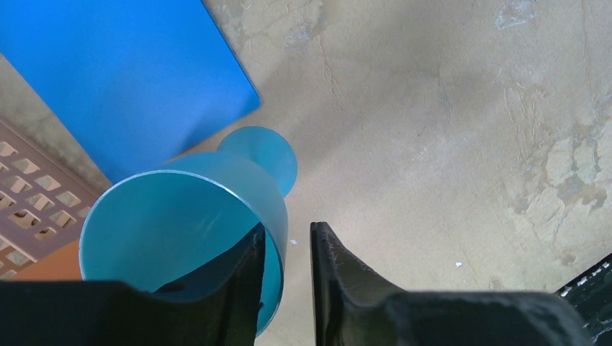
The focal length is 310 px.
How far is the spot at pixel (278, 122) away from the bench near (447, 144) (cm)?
15
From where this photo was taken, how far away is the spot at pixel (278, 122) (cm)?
27
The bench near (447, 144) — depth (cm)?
27
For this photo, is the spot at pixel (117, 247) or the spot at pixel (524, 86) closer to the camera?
spot at pixel (117, 247)
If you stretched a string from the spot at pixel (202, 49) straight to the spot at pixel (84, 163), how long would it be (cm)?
15
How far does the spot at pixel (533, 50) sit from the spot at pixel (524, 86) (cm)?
3
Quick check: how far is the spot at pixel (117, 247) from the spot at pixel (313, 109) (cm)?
18
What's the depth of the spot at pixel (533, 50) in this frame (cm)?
25
